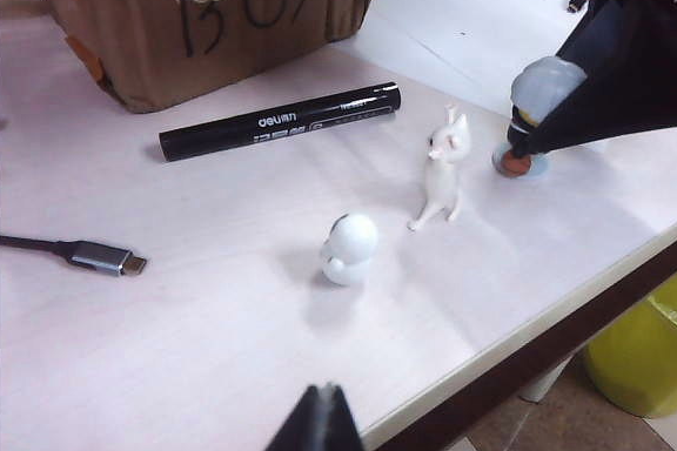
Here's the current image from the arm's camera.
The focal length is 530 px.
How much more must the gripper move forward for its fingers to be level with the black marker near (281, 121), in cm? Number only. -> 21.4
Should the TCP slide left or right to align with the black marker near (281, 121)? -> left
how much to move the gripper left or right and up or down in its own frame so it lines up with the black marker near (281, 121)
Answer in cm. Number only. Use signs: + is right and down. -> -4.7, 3.1
